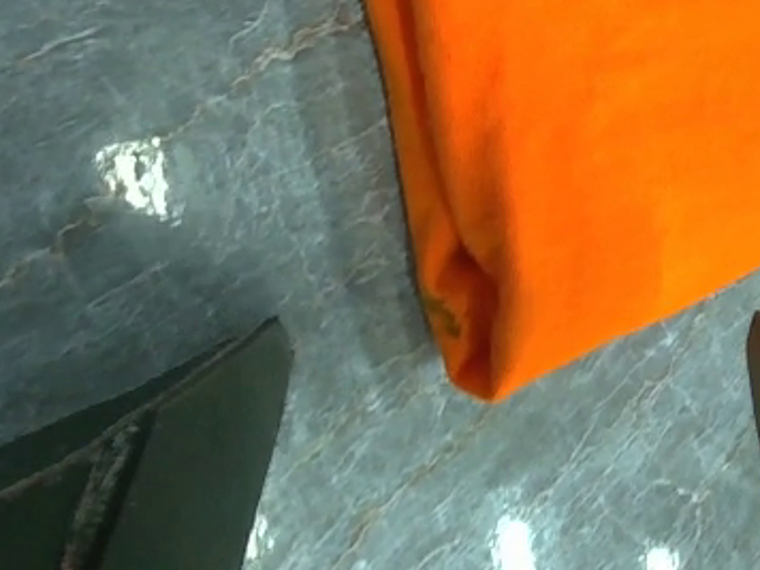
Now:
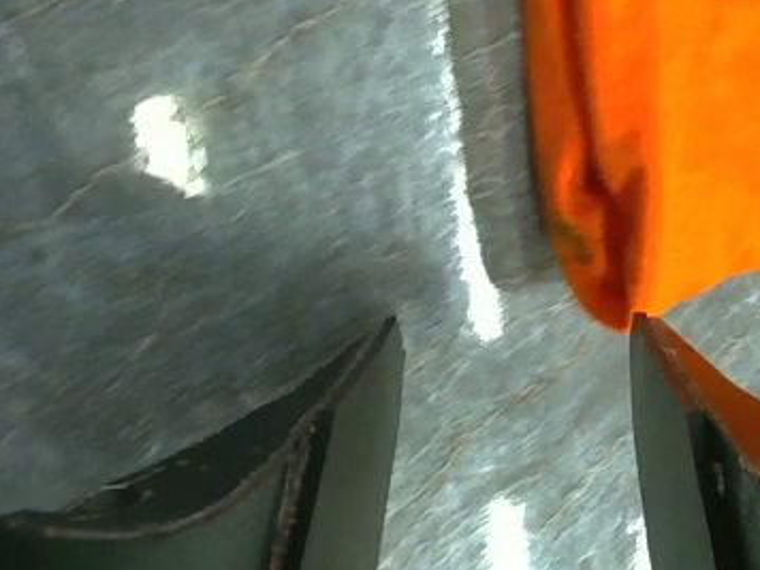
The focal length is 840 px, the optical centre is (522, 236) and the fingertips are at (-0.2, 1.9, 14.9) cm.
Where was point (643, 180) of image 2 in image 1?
[503, 256]
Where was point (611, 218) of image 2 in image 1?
[479, 292]
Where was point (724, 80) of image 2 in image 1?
[605, 143]
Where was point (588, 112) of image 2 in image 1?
[446, 194]
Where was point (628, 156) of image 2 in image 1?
[486, 236]
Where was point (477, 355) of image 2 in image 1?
[376, 433]
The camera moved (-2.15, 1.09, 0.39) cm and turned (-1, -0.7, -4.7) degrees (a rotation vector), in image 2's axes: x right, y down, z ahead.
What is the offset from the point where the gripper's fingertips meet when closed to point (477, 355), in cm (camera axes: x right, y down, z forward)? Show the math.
In image 1: (376, 433)
Lens distortion: small
Corrected for the turn = (376, 433) rotated by (1, 0.7, 4.7) degrees = (372, 405)
Shift in x = 372 - 477 = -105 px
Pixels from centre = 372 - 522 = -150 px
Depth = (focal length × move right - pixels from centre × move ahead) / shift = (840 × (-2.15) - (-150) × 0.39) / (-105) = (-1806 - (-58.5)) / (-105) = -1747.5 / (-105) = 16.6 cm
Right of the camera = (x - centre x) × depth / focal length = (477 - 522) × 16.6 / 840 = -0.9 cm
Down from the camera = (y - centre y) × depth / focal length = (355 - 236) × 16.6 / 840 = 2.4 cm
Offset = (right, down, depth) - fingertips = (-0.9, 2.4, 16.6) - (-0.2, 1.9, 14.9) = (-0.7, 0.5, 1.7) cm
Between the fingers? maybe
